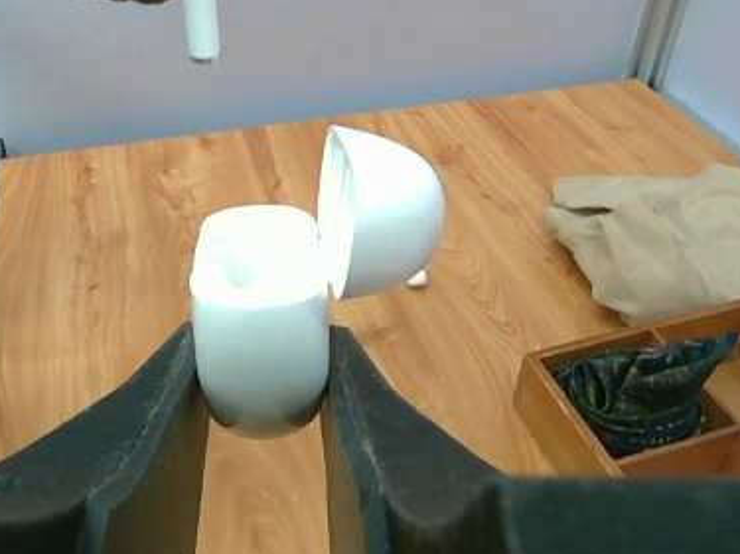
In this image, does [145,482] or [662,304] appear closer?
[145,482]

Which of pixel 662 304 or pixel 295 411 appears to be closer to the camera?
pixel 295 411

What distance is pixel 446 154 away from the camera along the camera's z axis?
29.86 inches

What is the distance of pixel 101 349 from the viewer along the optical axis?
53.7cm

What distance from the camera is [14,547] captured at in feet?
0.15

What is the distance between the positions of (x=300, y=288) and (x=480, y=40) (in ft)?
2.58

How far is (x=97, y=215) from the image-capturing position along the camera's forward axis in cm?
65.6

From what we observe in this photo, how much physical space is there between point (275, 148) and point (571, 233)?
0.30 metres

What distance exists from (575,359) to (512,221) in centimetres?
20.5

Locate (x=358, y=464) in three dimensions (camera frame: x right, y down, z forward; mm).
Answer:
(-1, 20, 83)

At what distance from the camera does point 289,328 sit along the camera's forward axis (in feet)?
0.36

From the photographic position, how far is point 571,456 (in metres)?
0.46

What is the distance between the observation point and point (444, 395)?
1.718 feet

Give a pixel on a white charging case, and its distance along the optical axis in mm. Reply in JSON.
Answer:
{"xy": [261, 292], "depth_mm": 107}

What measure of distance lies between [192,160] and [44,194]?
142 mm

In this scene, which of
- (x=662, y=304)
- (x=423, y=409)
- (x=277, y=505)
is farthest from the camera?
(x=662, y=304)

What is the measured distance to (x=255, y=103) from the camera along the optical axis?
0.81m

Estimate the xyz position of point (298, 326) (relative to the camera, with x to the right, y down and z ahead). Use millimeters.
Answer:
(-10, 7, 109)
